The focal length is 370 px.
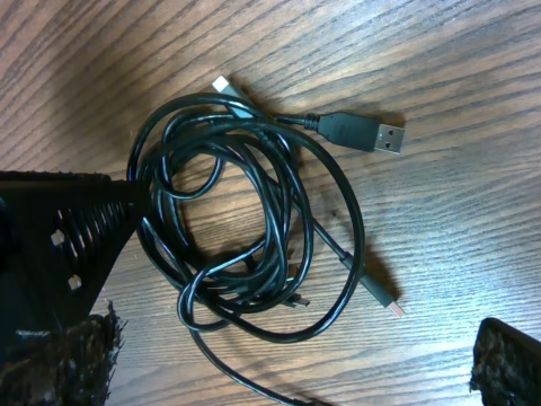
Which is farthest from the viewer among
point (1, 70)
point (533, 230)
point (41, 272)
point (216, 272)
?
point (1, 70)

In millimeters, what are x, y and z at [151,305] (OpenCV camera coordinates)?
(-89, 77, 284)

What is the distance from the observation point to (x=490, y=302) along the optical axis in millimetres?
186

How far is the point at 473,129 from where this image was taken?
6.21 inches

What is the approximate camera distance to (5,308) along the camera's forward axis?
0.418 feet

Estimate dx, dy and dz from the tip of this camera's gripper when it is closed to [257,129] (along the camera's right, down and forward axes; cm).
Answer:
(-1.3, -6.9, 8.0)

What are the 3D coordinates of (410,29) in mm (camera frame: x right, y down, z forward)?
(61, -75, 152)

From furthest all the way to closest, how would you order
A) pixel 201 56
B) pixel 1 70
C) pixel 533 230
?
pixel 1 70 > pixel 201 56 > pixel 533 230

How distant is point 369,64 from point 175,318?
0.223 m

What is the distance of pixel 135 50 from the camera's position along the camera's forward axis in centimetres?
20.5

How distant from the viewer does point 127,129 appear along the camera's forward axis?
228 millimetres

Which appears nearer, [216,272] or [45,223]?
[45,223]

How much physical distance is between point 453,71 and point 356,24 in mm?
47

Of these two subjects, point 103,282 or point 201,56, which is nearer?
point 103,282

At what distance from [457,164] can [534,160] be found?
1.27 inches

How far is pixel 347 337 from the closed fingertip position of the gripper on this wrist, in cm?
15.0

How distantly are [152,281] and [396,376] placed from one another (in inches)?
7.08

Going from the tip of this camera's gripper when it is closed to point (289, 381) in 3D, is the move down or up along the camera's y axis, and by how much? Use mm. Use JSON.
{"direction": "down", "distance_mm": 95}

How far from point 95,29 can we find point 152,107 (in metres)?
0.051

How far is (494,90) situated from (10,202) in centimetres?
19.0

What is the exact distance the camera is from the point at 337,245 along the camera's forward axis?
0.189m

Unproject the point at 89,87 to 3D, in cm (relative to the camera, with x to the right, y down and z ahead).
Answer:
(-10.8, -6.9, 22.6)

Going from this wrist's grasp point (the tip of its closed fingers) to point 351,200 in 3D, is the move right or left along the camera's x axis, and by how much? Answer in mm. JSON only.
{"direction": "right", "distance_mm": 30}

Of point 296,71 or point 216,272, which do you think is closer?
point 296,71

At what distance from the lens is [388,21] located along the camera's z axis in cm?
15.5

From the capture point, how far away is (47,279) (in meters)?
0.142

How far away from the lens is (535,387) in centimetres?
6.9
